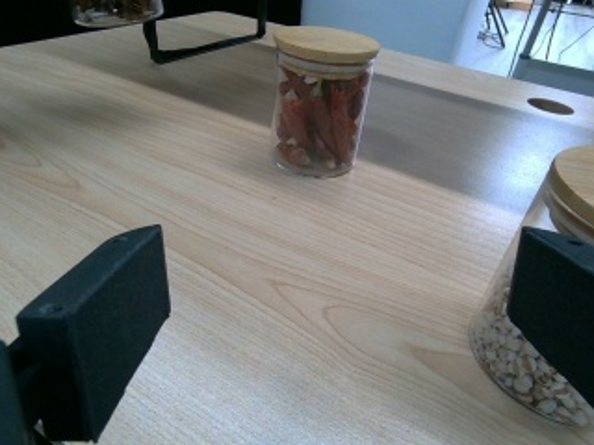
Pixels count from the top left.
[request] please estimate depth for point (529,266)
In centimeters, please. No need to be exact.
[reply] 8
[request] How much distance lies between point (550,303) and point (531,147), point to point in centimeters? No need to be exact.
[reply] 26
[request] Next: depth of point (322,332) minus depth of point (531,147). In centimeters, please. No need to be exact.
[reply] -16
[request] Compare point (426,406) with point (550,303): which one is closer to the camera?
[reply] point (550,303)
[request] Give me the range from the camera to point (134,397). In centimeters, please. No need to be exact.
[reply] 11
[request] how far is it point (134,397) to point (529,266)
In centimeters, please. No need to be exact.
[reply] 11
